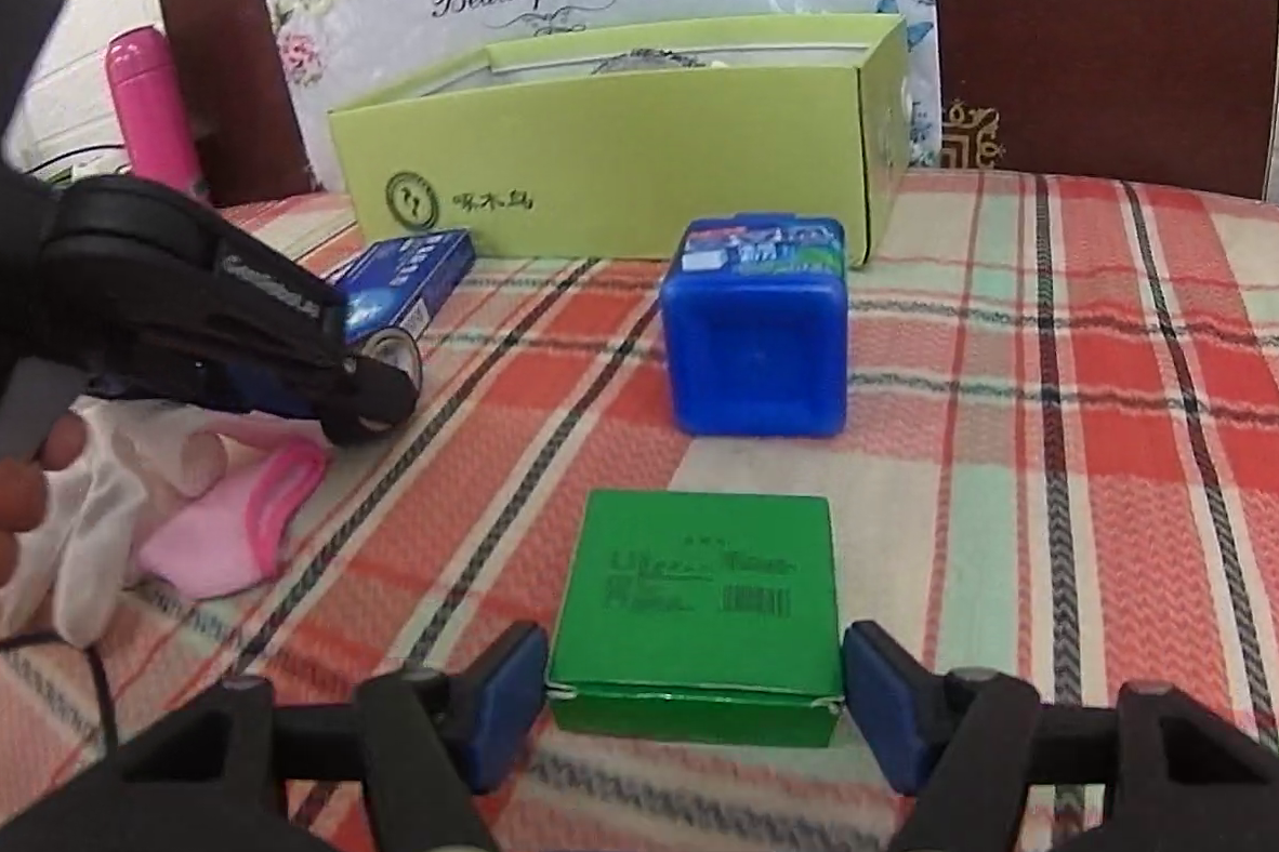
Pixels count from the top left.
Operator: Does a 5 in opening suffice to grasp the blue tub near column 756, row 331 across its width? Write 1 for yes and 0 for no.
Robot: 1
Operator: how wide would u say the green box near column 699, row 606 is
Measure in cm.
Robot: About 4.8 cm
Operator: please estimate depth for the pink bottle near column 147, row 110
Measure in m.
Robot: About 0.531 m
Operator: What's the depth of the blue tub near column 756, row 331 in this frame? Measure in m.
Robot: About 0.231 m
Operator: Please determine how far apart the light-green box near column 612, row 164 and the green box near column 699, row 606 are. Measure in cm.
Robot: About 25.2 cm
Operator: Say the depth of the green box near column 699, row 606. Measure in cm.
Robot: About 13.7 cm
